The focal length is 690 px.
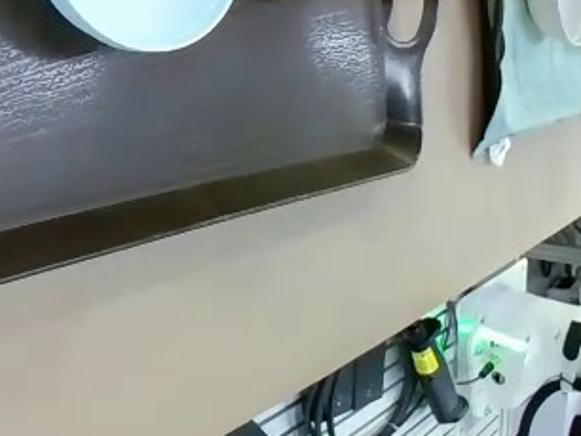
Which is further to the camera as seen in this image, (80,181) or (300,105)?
(300,105)

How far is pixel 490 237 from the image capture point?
72.0 cm

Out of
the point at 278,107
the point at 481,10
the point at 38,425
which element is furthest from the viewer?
the point at 481,10

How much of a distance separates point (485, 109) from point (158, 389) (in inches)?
17.51

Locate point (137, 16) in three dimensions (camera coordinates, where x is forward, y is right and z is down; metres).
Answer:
(0.323, -0.075, -0.099)

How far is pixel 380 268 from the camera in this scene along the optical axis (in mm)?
572

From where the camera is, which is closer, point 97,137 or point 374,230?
point 97,137

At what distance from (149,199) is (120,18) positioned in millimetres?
111

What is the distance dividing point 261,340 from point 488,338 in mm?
613

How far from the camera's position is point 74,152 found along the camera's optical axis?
0.349 metres

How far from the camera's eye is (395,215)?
579 millimetres

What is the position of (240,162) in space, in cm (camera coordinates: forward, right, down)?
(43.5, -3.2, -3.6)

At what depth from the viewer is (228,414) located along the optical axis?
458 millimetres

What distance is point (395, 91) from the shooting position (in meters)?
0.540

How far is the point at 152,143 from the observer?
15.18 inches

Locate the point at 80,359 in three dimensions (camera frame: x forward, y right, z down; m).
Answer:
(0.368, -0.118, 0.078)

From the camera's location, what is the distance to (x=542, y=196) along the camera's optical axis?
31.99 inches

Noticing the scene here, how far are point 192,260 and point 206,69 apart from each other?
0.384 feet

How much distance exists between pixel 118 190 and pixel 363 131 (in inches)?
8.71

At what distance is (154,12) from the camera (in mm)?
329

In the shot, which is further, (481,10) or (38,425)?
(481,10)

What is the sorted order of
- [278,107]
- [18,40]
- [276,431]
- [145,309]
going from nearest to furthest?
[18,40]
[145,309]
[278,107]
[276,431]

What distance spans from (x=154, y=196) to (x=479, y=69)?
40.3cm
